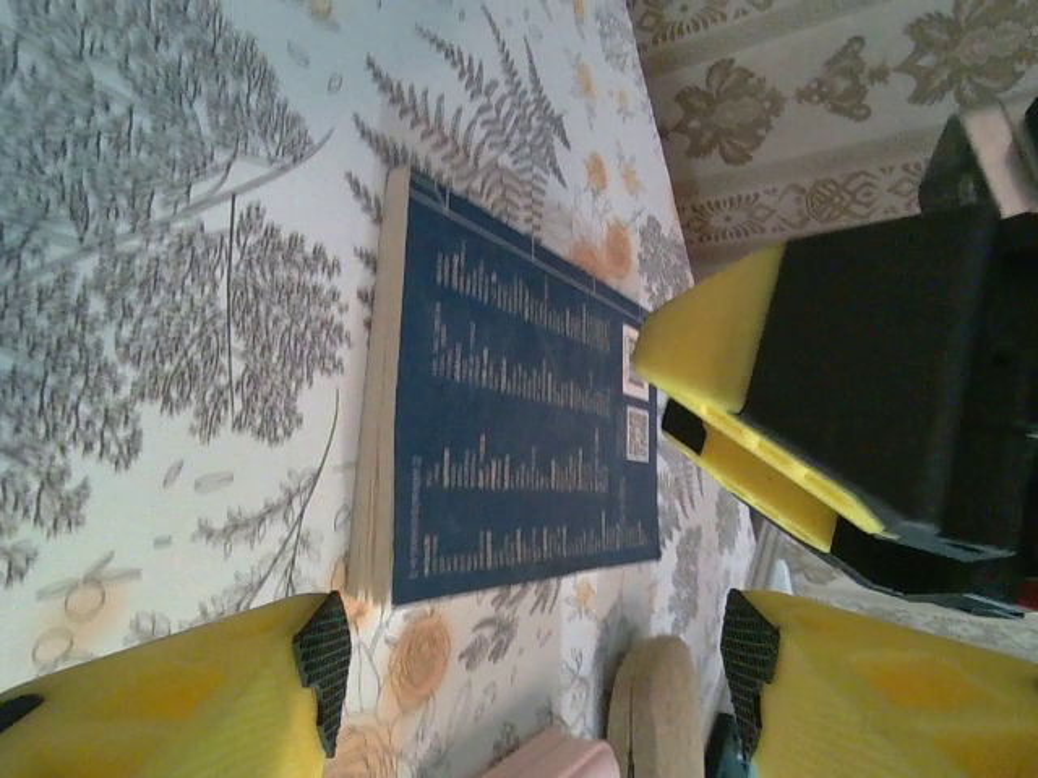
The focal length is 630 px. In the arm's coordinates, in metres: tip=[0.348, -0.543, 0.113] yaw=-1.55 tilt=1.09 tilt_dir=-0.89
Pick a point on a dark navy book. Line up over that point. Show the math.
Dark navy book: pixel (519, 435)
Where the gripper would land: (211, 571)
Error right in the image: about 0.103 m
Error up in the image: about 0.034 m
Image right, in the arm's axes = (cos(yaw), sin(yaw)) = (cos(-1.55), sin(-1.55)) = (0.021, -1.000)
Image up, in the arm's axes = (-sin(yaw), cos(yaw)) = (1.000, 0.021)
Move = error right * image right + error up * image up = 0.103 * (0.021, -1.000) + 0.034 * (1.000, 0.021) = (0.036, -0.102) m
Goal = tip + move = (0.348, -0.543) + (0.036, -0.102) = (0.384, -0.645) m
Distance to move = sqrt(0.036^2 + (-0.102)^2) = 0.108 m
Already lined up (within 0.02 m)? 0.108 >= 0.02, so no
